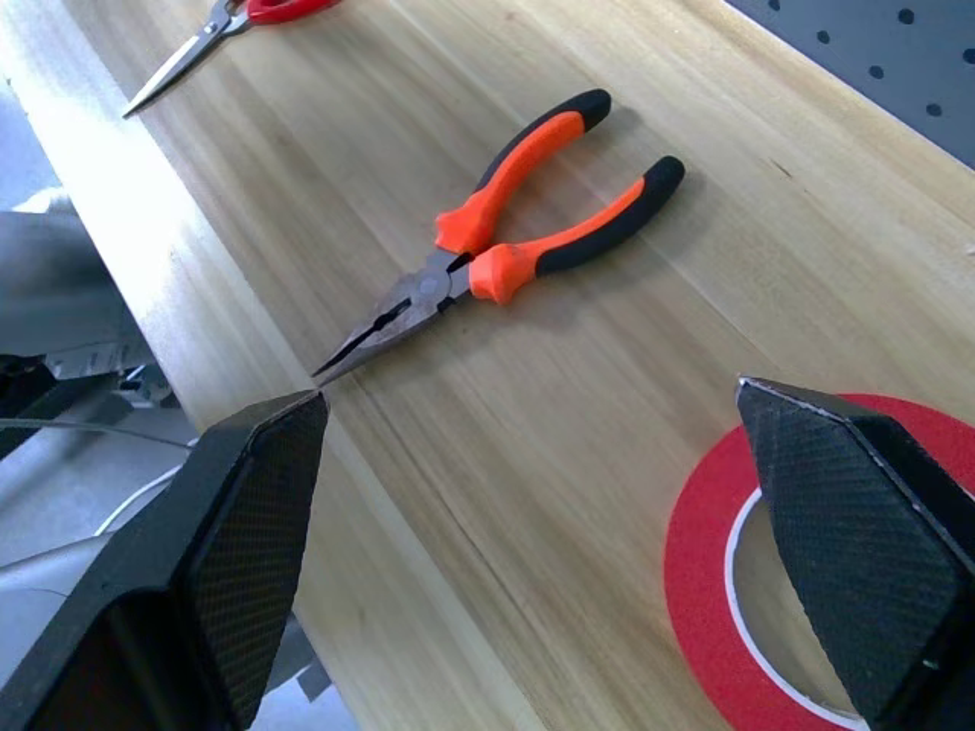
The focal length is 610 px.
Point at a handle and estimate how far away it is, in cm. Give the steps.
Location: (503, 270)
Edges: (471, 290), (681, 180)
Apparent size = √((681 - 471)² + (290 - 180)²) = 237 px
True size ≈ 9.0 cm
Depth = focal length · true size / apparent size = 610 · 9.0 / 237 = 23.2 cm
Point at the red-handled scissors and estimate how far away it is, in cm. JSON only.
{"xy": [224, 26], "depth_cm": 31.0}
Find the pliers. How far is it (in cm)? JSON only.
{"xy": [465, 265], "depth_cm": 23.0}
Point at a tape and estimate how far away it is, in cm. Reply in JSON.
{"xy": [753, 696], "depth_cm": 17.2}
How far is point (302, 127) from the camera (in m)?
0.281
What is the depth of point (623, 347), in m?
0.217
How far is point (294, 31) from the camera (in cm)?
30.2
